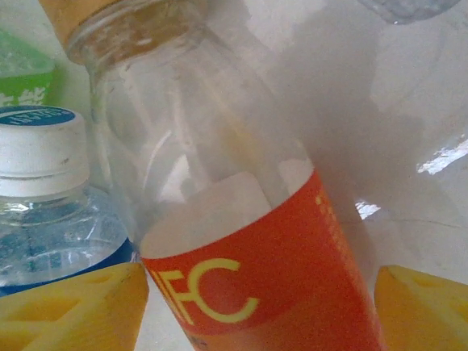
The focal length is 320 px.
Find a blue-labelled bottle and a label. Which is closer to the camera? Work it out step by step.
Blue-labelled bottle: at (63, 231), depth: about 10.1 cm
Label: at (277, 290), depth: about 6.9 cm
Depths: 6.9 < 10.1
Answer: label
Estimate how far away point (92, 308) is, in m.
0.065
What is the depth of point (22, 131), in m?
0.088
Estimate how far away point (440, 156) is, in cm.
10.8
